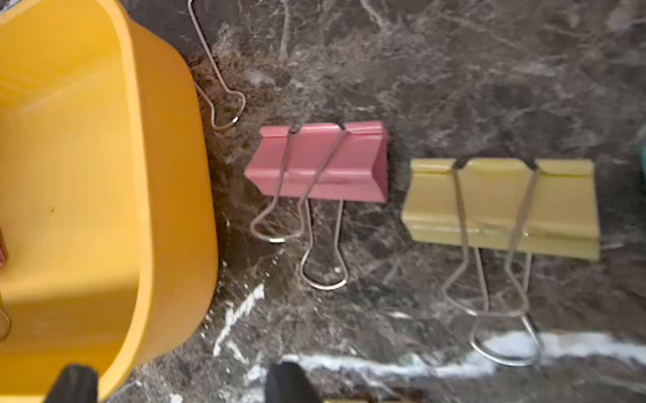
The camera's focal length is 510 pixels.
The photo places pixel (73, 17) at a depth of 21 cm.
The photo places pixel (509, 298) at a depth of 20 cm.
The photo places pixel (255, 358) at a depth of 23 cm.
The photo places pixel (611, 327) at a depth of 19 cm.
